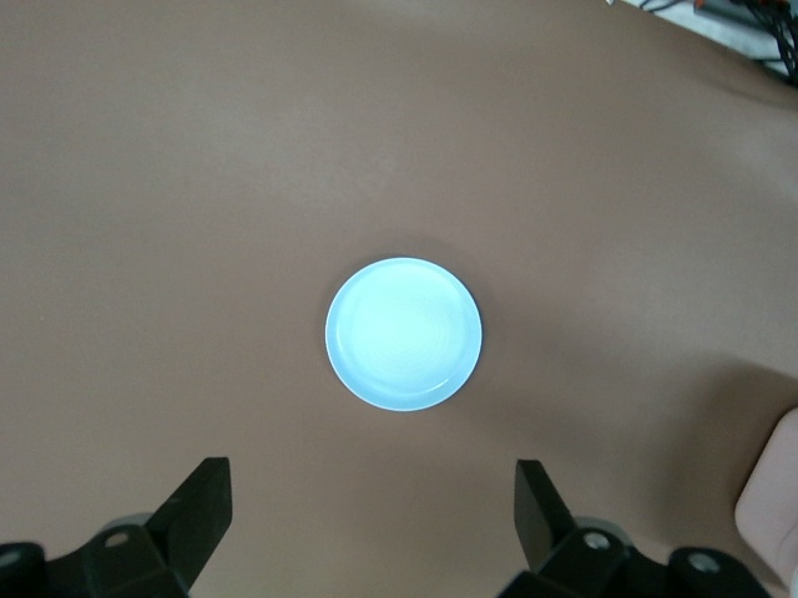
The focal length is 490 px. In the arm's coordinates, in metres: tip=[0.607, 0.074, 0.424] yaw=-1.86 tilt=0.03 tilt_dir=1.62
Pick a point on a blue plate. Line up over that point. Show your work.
Blue plate: pixel (404, 333)
Where the gripper would land: (404, 321)
Offset right in the image ~ 0.000 m
Offset up in the image ~ -0.015 m
Image right, in the arm's axes = (cos(yaw), sin(yaw)) = (cos(-1.86), sin(-1.86)) = (-0.285, -0.958)
Image up, in the arm's axes = (-sin(yaw), cos(yaw)) = (0.958, -0.285)
Move = offset right * image right + offset up * image up = 0.000 * (-0.285, -0.958) + (-0.015) * (0.958, -0.285) = (-0.014, 0.004) m
Goal = tip + move = (0.607, 0.074) + (-0.014, 0.004) = (0.593, 0.078) m
Length of the move = sqrt((-0.014)**2 + 0.004**2) = 0.015 m
Already lined up (within 0.02 m)? 0.015 < 0.02, so yes
